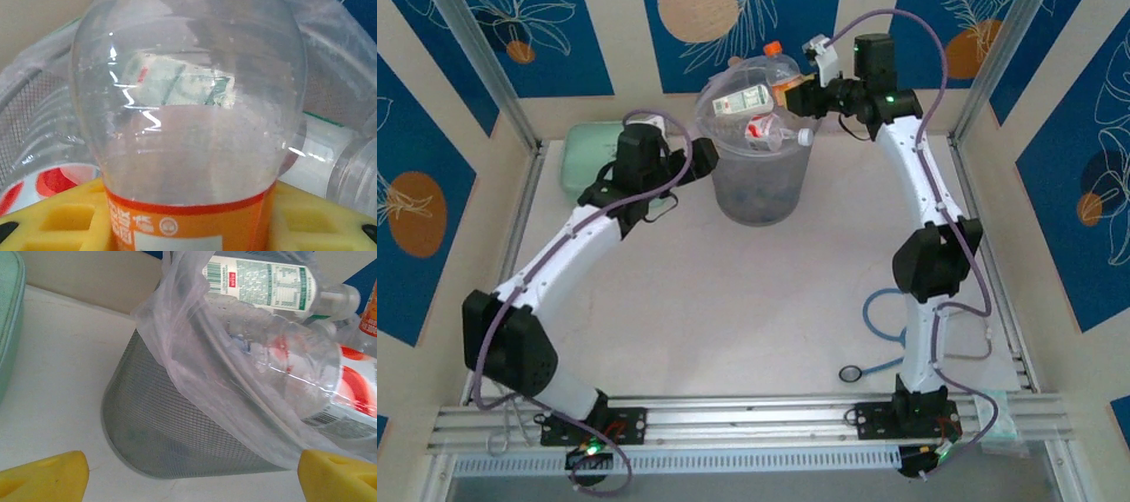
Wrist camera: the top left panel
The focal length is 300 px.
### Distance of the white-capped bottle at (x=372, y=182) from the lens?
approx. 126mm

### Are you pointing at the white-capped bottle at (x=372, y=182) closely enough that the miss is under 30mm?
no

